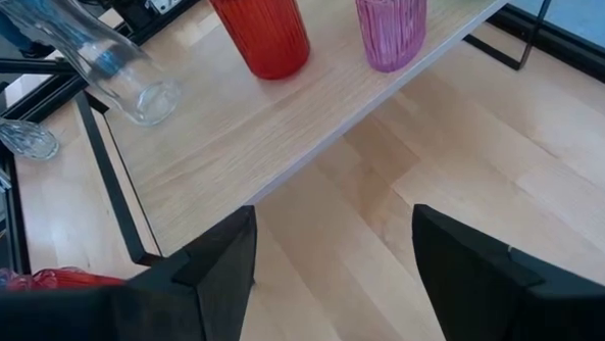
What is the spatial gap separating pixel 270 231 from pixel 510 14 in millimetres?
394

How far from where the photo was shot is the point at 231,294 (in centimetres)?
7.8

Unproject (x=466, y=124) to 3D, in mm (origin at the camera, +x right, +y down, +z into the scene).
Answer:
(188, -53, 379)

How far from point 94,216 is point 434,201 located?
47.9 cm

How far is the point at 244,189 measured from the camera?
0.259 meters

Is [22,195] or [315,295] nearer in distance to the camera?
[315,295]

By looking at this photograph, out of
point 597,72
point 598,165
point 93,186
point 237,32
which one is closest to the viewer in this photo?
point 237,32

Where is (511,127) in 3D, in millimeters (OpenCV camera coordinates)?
(229, -48, 362)

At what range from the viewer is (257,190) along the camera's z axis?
0.255m

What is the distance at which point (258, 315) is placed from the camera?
362 millimetres

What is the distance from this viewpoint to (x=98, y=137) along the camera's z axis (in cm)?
28.6

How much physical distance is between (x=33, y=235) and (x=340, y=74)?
1.815 feet

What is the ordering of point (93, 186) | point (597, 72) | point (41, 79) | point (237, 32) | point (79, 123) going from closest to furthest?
point (237, 32)
point (597, 72)
point (93, 186)
point (79, 123)
point (41, 79)

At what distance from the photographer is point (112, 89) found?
276 millimetres

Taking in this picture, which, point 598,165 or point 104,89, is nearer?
point 104,89

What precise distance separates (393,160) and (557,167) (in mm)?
160

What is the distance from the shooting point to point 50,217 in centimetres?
52.3

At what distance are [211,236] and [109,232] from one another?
1.565 ft

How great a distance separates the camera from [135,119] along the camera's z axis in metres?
0.313

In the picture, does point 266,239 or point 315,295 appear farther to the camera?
point 266,239

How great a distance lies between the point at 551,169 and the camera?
332 mm

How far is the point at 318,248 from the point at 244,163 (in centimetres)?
15.3

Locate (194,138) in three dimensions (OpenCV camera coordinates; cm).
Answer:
(-9.7, -2.9, 29.6)
